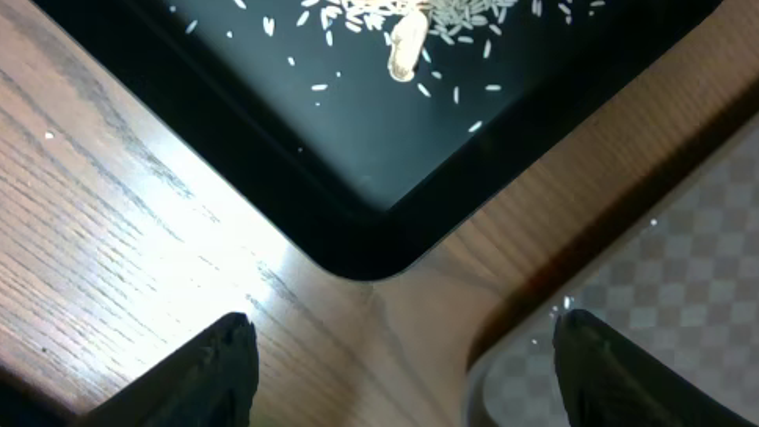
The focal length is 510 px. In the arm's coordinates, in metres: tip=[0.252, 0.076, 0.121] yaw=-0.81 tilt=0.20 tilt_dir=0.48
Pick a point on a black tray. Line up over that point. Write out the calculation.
Black tray: at (364, 170)
Where the gripper would land: (384, 157)
Gap right in the picture ≈ -0.008 m
Gap up in the picture ≈ -0.006 m
Picture right, in the arm's axes = (cos(yaw), sin(yaw)) = (cos(-0.81), sin(-0.81)) = (0.689, -0.724)
Picture up, in the arm's axes = (-sin(yaw), cos(yaw)) = (0.724, 0.689)
Move = gap right × picture right + gap up × picture up = -0.008 × (0.689, -0.724) + (-0.006) × (0.724, 0.689) = (-0.010, 0.002) m
Goal = tip + move = (0.252, 0.076) + (-0.010, 0.002) = (0.242, 0.078) m
Distance to move = √((-0.010)² + 0.002²) = 0.010 m
Already lined up (within 0.02 m)? 0.010 < 0.02, so yes
